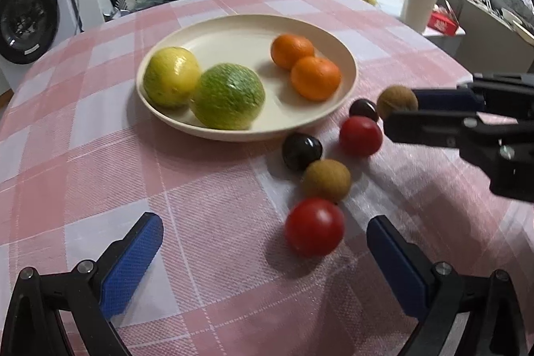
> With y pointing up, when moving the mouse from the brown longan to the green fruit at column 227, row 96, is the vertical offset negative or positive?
positive
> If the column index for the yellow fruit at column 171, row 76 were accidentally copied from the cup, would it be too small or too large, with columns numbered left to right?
too large
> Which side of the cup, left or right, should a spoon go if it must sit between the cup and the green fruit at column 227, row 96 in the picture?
left
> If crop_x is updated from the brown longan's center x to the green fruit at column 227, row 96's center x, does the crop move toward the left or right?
left
